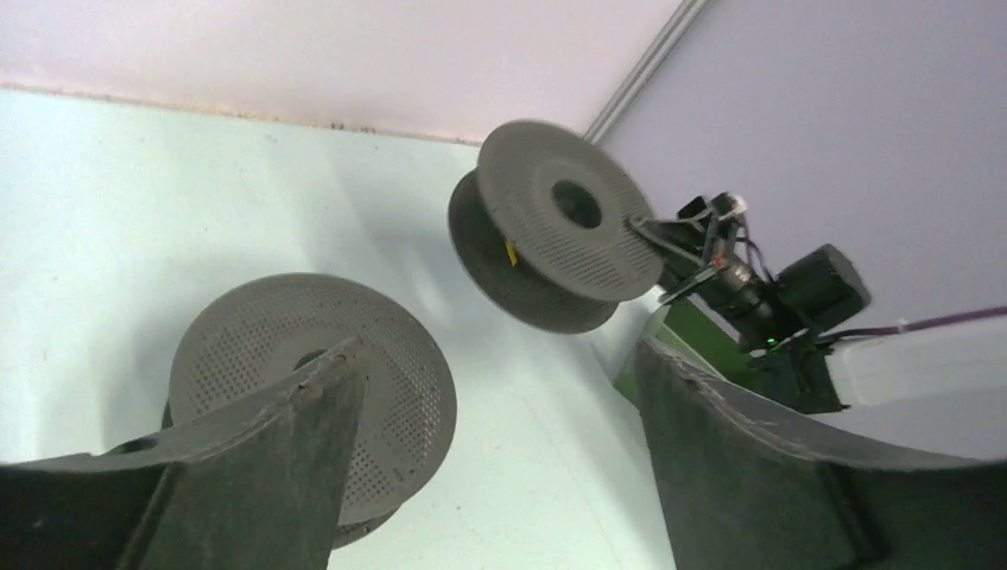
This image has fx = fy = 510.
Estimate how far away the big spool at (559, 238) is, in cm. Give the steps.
Physical size ≈ 17.4 cm
Edges: (482, 146), (617, 307)
Size in the image = √((617 − 482)² + (307 − 146)²) = 210 px
Depth = focal length × physical size / size in the image = 510 × 17.4 / 210 = 42.3 cm
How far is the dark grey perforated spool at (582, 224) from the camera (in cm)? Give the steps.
Physical size ≈ 19.2 cm
Edges: (491, 133), (648, 290)
Size in the image = √((648 − 491)² + (290 − 133)²) = 222 px
Depth = focal length × physical size / size in the image = 510 × 19.2 / 222 = 44.1 cm
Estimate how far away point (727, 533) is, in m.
0.089
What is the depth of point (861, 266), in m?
0.727
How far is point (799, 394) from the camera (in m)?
0.469
